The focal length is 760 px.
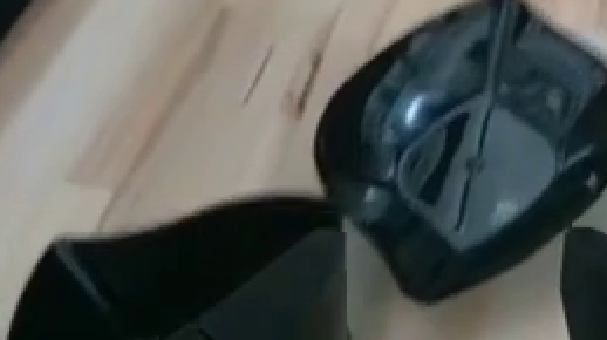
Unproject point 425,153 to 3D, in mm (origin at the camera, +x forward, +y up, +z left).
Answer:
(209, 5, -34)

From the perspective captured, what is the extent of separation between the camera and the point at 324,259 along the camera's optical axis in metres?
0.09

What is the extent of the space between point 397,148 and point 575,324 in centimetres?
11.7

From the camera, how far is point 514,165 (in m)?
0.20

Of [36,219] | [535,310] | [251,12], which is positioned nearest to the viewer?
[535,310]

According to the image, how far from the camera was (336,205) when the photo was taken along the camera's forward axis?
205mm

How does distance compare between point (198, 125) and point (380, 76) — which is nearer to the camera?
point (380, 76)

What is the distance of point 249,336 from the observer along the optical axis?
0.07 metres

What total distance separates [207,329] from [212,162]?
7.47 inches

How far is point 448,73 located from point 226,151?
0.282 ft

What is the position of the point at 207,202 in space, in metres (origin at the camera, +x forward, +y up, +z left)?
(0.254, -0.010, 0.030)

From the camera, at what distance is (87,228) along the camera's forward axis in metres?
0.26

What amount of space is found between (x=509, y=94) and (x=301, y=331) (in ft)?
0.50

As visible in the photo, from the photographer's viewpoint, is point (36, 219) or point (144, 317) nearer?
point (144, 317)

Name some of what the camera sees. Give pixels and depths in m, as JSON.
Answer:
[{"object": "rounded dish", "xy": [474, 141], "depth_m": 0.209}]

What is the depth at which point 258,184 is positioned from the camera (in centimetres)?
25.3

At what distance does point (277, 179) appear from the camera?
252 millimetres

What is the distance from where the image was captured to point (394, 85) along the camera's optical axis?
0.22 m
